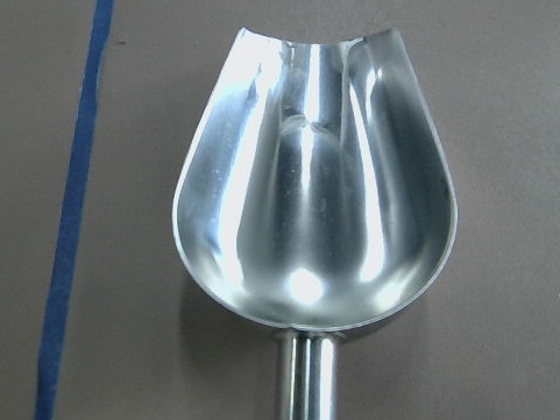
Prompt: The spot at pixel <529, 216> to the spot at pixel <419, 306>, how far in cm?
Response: around 6.0cm

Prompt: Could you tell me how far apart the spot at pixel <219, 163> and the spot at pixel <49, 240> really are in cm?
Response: around 8.5cm

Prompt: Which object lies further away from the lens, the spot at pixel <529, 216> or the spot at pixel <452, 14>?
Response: the spot at pixel <452, 14>

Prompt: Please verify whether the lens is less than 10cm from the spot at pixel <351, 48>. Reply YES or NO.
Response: NO

